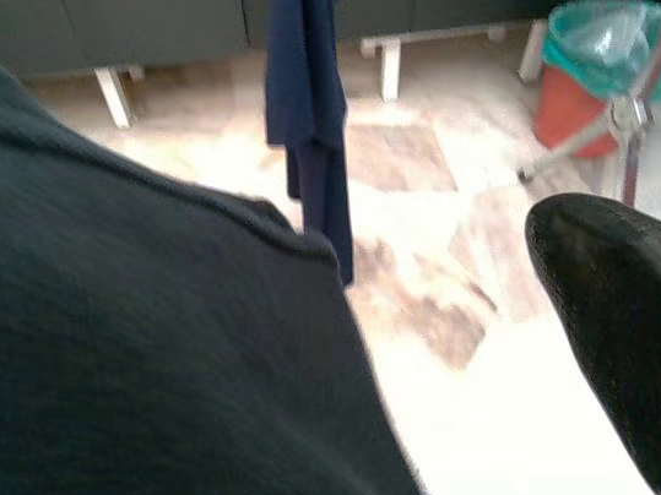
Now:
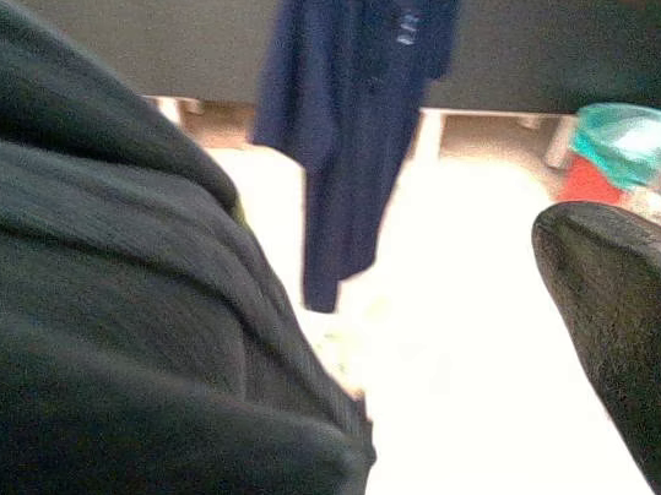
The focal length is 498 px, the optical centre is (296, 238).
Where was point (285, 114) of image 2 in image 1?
moved
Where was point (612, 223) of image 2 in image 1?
on the gripper
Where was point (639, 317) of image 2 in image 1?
on the gripper
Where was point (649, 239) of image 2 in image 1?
on the gripper
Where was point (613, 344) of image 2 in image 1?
on the gripper
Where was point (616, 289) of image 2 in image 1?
on the gripper
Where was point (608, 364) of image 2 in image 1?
on the gripper
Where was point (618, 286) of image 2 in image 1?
on the gripper
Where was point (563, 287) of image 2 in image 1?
on the gripper
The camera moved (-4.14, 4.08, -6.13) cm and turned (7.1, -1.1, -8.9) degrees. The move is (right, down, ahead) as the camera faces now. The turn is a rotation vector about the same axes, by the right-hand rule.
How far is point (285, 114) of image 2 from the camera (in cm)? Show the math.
In image 1: it moved, so can't triangulate
Depth by eye ≈ 54.1 cm
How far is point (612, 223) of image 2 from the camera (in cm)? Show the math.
In image 1: it moves with the camera, so can't triangulate
Depth by eye ≈ 7.7 cm
